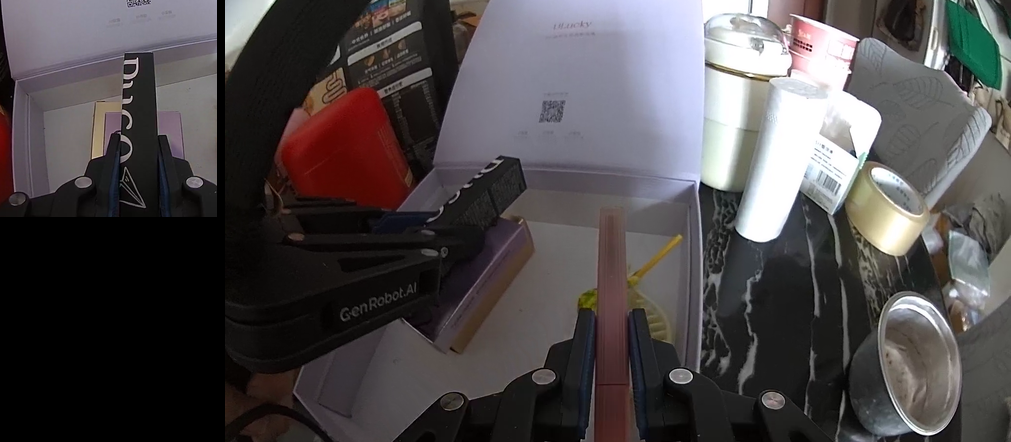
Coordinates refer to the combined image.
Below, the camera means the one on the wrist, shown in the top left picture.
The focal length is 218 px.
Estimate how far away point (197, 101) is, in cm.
20.4
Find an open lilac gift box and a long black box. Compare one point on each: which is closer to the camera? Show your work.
Open lilac gift box: at (31, 128), depth ≈ 16.2 cm
Long black box: at (138, 114), depth ≈ 11.2 cm
Comparison: 11.2 < 16.2
Closer: long black box
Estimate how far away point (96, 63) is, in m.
0.16
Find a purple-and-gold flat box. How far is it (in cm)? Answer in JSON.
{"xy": [173, 128], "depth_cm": 13.6}
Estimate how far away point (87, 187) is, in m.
0.07
